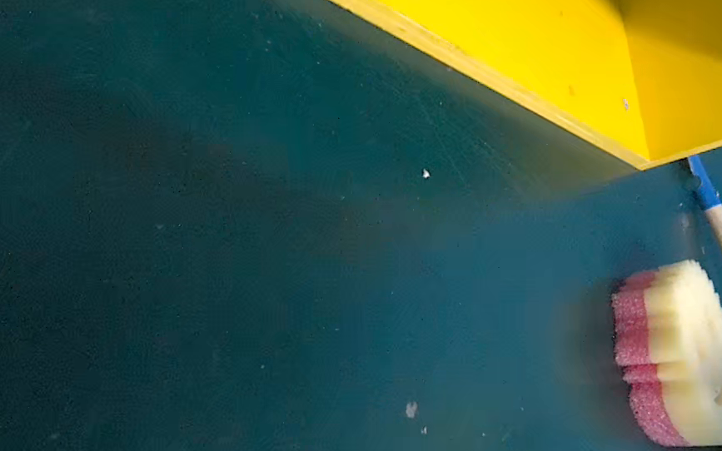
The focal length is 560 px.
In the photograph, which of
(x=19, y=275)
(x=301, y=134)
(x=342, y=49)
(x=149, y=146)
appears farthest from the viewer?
(x=342, y=49)

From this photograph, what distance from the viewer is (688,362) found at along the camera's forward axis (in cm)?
28.4

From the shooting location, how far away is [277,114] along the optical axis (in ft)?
0.601

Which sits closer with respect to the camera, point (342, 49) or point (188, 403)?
point (188, 403)

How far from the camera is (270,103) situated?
0.182 m

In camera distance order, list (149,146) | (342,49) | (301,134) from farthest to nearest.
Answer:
1. (342,49)
2. (301,134)
3. (149,146)

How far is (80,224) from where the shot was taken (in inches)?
5.50

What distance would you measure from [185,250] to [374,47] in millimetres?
110

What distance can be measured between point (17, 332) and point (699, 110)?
39.6 cm

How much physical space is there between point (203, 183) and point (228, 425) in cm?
6.0

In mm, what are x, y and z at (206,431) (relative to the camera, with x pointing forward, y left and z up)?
(150, 37, -48)

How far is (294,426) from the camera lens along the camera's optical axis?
16.6 centimetres

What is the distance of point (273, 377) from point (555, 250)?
0.581 feet

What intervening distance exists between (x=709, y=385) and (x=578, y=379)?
0.088 m

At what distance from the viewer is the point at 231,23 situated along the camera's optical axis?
17.9 centimetres

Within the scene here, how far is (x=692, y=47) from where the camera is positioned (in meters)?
0.363

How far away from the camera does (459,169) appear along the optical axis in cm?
24.2

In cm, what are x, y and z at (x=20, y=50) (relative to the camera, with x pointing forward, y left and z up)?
(13.9, 7.7, 3.8)

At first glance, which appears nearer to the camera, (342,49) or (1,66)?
(1,66)

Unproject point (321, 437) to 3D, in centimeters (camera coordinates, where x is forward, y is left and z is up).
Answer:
(17.1, 1.0, -5.7)

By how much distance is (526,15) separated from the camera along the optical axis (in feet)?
0.966

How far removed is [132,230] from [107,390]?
0.035 meters

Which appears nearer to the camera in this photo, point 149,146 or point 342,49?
point 149,146
